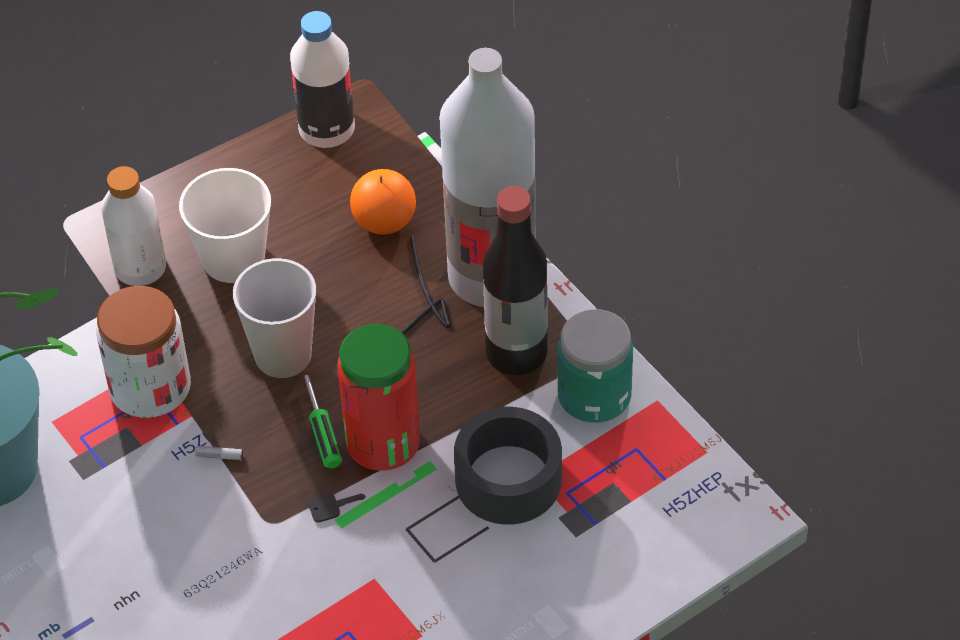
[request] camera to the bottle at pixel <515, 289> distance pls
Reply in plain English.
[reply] The depth is 2.51 m.
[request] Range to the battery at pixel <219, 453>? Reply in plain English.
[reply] Close to 2.56 m.
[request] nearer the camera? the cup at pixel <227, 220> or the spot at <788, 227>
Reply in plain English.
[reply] That's the cup at pixel <227, 220>.
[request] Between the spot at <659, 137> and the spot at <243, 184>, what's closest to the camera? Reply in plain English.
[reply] Going with the spot at <243, 184>.
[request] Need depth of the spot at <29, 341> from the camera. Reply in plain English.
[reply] Depth: 3.46 m.
